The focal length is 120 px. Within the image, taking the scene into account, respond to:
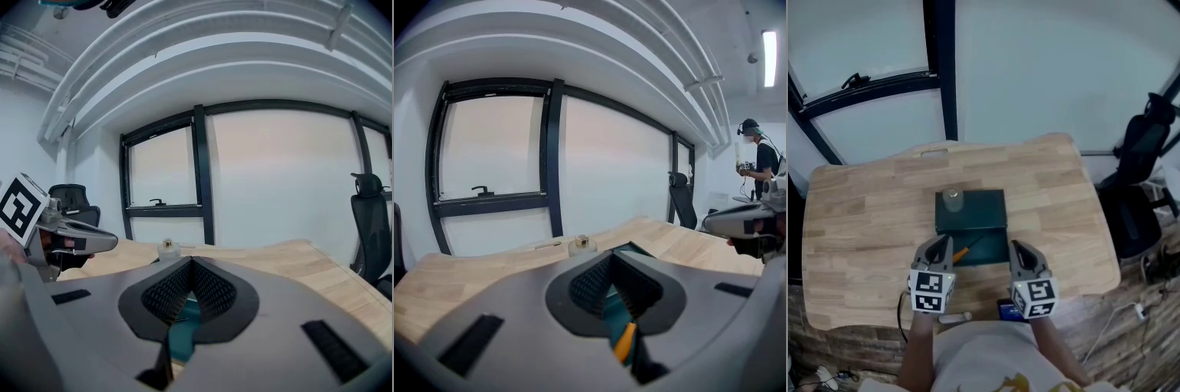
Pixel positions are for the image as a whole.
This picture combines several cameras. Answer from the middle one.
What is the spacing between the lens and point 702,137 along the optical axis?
136.1cm

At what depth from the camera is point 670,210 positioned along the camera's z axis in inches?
62.45

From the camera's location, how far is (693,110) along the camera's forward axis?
919mm

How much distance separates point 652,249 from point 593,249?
0.306 metres

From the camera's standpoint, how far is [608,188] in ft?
3.365

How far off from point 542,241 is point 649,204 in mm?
1254

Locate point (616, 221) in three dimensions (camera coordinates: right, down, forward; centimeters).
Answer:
(25.9, 25.7, 111.3)

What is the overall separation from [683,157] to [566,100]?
207.9cm

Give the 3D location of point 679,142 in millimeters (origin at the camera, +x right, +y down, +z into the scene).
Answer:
(1445, -901, 1465)

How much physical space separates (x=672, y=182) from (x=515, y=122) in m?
1.363

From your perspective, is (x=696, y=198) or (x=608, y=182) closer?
(x=608, y=182)

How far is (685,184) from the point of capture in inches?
40.48

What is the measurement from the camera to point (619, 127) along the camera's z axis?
99.1 centimetres

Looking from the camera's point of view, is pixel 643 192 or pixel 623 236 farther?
pixel 643 192

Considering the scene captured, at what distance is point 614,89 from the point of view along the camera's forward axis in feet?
2.404

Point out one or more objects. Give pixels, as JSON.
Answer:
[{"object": "orange handle", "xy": [624, 342]}, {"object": "person", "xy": [758, 164]}]

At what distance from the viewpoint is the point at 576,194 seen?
90.6 cm

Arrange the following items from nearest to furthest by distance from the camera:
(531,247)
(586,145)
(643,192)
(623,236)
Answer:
(531,247) → (623,236) → (586,145) → (643,192)
